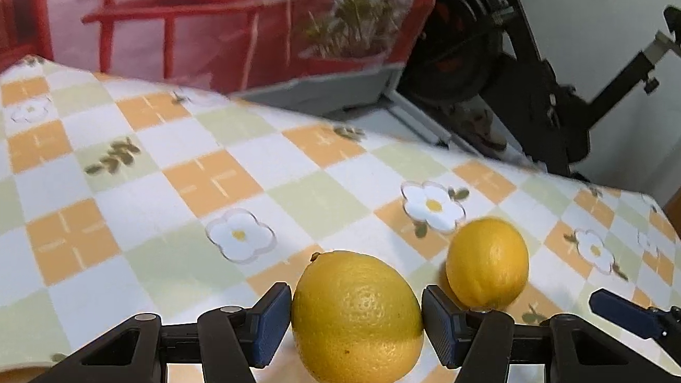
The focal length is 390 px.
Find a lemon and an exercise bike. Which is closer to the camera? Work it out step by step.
Lemon: pixel (357, 326), depth ≈ 12.6 cm
Exercise bike: pixel (459, 60), depth ≈ 120.8 cm
Compare the depths: 12.6 < 120.8
Answer: lemon
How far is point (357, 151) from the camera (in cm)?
34.1
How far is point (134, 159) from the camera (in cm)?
25.9
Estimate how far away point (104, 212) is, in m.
0.220
